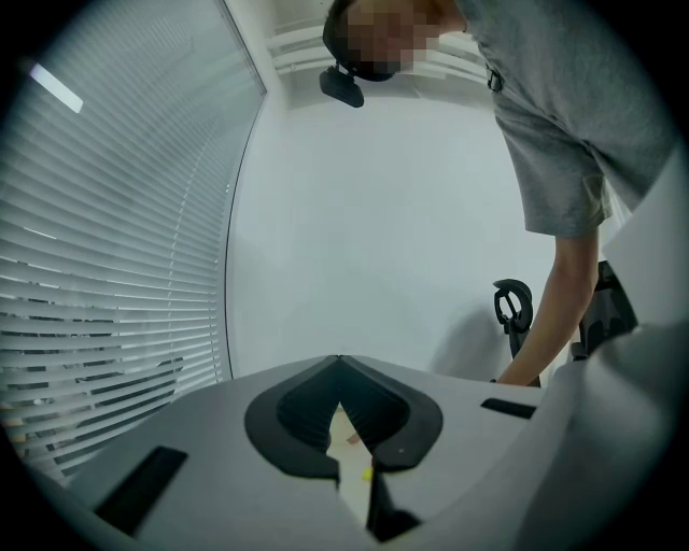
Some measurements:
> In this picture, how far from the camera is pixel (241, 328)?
Depth: 18.2 in.
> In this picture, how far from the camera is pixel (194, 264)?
Depth: 13.9 in.
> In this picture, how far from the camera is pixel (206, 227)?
Depth: 16.0 in.
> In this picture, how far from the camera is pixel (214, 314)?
Depth: 15.4 in.
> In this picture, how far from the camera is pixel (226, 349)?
Depth: 15.4 in.
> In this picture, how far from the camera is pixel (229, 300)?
Depth: 17.5 in.
